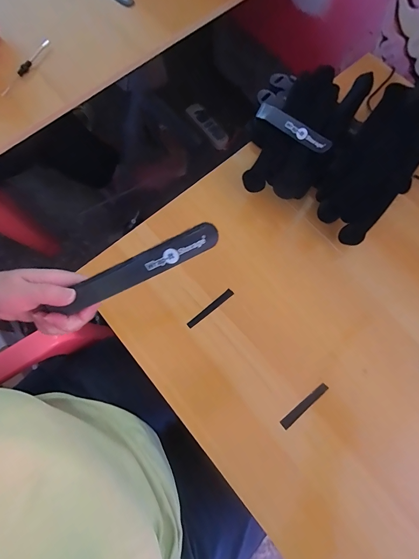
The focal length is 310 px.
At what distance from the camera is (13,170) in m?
0.646

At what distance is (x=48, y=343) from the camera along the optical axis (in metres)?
0.419

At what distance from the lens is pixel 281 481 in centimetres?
51.3

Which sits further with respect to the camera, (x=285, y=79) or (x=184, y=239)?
(x=285, y=79)

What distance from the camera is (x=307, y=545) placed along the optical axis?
0.445m

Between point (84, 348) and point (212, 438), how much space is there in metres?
0.287

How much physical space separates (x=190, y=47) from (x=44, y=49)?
1.969ft

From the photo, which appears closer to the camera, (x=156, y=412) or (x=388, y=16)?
(x=156, y=412)

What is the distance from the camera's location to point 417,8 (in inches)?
19.30

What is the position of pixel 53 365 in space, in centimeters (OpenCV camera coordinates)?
(-23.9, 13.3, 47.8)

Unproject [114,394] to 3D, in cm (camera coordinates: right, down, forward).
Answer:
(-14.2, 17.2, 46.6)

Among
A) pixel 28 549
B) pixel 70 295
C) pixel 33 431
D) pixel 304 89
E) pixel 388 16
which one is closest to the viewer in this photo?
pixel 28 549

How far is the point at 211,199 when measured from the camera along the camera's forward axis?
1.583ft

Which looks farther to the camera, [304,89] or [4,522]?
[304,89]

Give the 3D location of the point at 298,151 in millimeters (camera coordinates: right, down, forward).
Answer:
(115, -166, 404)

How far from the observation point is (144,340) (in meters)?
0.577

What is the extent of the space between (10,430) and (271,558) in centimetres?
86.3

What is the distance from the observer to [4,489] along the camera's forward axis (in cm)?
20.1

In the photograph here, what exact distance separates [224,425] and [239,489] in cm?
10.2

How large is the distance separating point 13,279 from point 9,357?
6.66 inches

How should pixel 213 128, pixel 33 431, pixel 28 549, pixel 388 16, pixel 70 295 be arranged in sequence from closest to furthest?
pixel 28 549
pixel 33 431
pixel 70 295
pixel 388 16
pixel 213 128

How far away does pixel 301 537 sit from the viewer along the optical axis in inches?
18.02

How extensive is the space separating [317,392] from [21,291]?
1.117 feet
